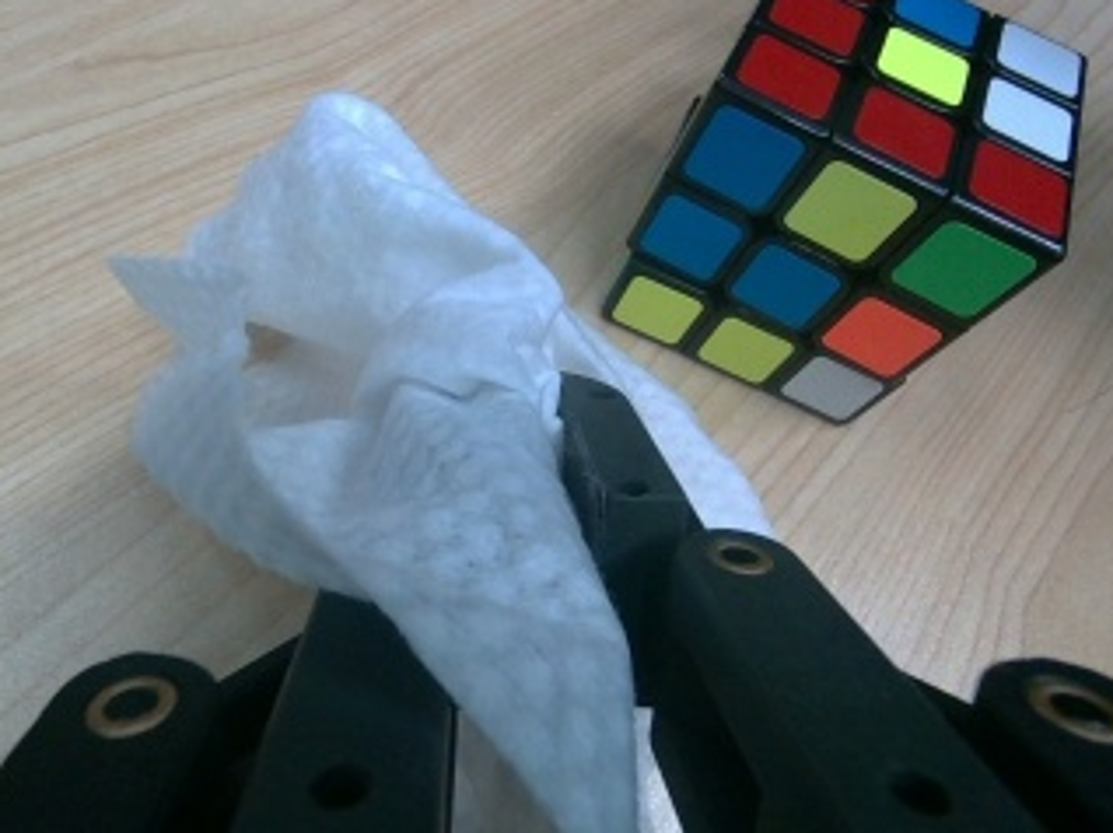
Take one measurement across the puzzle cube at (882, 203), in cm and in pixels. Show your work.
Actual size ≈ 5.5 cm
Endpoints: (690, 116), (1037, 273)
Size in the image = sqrt((1037 - 690)^2 + (273 - 116)^2) = 381 px
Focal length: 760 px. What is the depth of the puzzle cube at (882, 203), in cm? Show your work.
Distance = focal length * actual size / size in the image = 760 * 5.5 / 381 = 11.0 cm
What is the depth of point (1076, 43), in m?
0.24
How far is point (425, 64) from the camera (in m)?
0.18
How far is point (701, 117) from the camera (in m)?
0.11
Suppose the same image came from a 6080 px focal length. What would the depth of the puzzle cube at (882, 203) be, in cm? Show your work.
Distance = focal length * actual size / size in the image = 6080 * 5.5 / 381 = 87.8 cm
